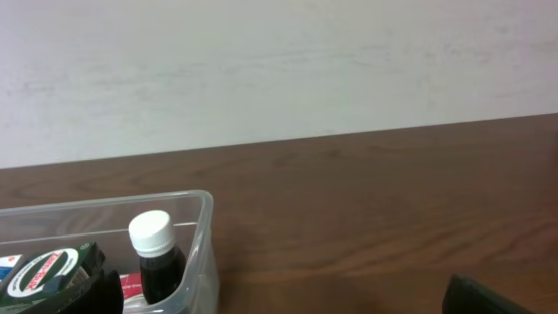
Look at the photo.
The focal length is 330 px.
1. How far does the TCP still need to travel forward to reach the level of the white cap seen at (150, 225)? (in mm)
118mm more.
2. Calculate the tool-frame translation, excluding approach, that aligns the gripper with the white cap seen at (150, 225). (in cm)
The gripper should go 9.2cm to the left and 5.1cm down.
